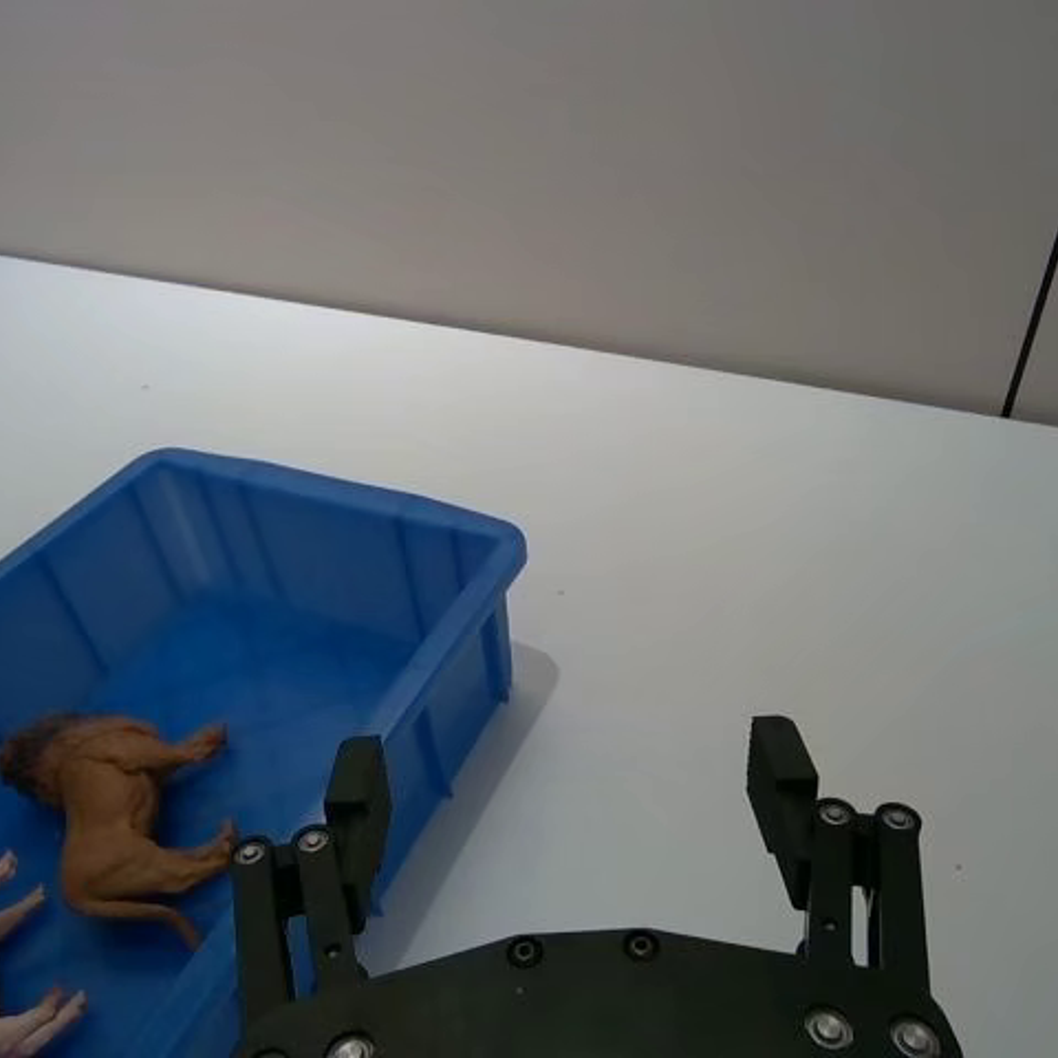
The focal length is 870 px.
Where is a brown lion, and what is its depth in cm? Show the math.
Pixel: (98, 770)
Opposite edges: (103, 915), (124, 720)
Apparent size = √((124 - 103)² + (915 - 720)²) = 196 px
Physical size ≈ 6.5 cm
Distance from the camera = focal length × physical size / apparent size = 870 × 6.5 / 196 = 28.9 cm
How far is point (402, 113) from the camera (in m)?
0.52
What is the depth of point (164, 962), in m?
0.27
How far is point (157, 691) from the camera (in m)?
0.35
